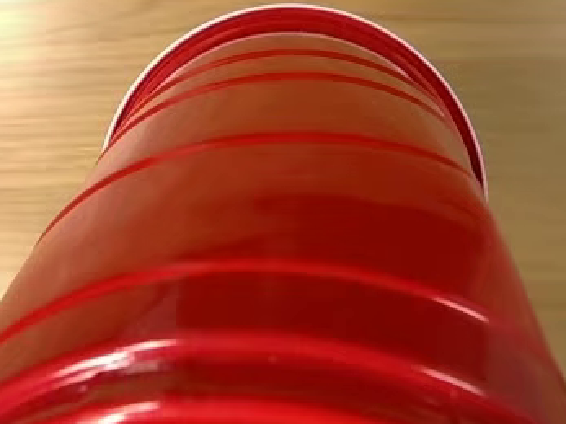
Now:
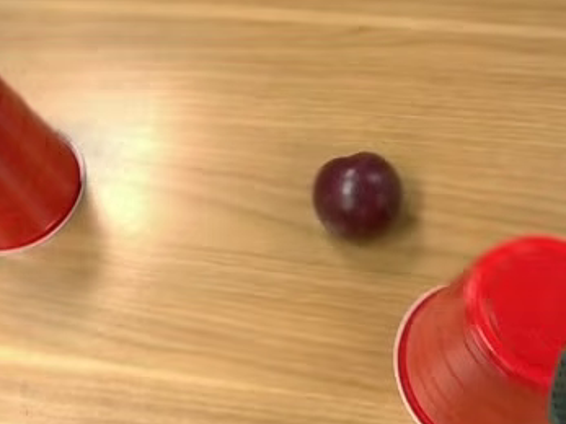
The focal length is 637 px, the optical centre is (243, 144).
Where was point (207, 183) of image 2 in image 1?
out of view
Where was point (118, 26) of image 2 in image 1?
out of view
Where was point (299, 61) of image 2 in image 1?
[63, 69]
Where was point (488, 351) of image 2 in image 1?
out of view
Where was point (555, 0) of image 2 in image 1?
out of view
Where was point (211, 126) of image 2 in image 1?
out of view
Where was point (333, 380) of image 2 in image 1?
out of view
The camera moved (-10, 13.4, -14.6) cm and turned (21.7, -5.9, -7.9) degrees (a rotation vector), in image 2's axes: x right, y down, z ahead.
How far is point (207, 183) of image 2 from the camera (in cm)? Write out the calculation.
Match in image 1: out of view, so can't triangulate
Depth ≈ 41.8 cm
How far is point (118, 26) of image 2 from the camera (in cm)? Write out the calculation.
Match in image 1: out of view, so can't triangulate
Depth ≈ 49.6 cm
